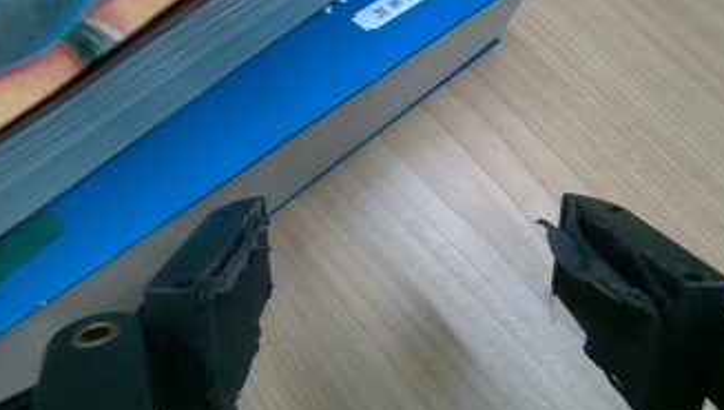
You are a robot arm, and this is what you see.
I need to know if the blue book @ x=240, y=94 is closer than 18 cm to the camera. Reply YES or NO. YES
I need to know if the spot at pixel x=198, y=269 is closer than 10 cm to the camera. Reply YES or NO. YES
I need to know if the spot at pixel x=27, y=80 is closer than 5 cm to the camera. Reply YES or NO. NO
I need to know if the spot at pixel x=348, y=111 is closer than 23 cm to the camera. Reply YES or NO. YES
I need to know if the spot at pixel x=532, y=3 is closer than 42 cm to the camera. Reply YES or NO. YES
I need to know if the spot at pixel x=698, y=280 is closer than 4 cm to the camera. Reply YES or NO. NO
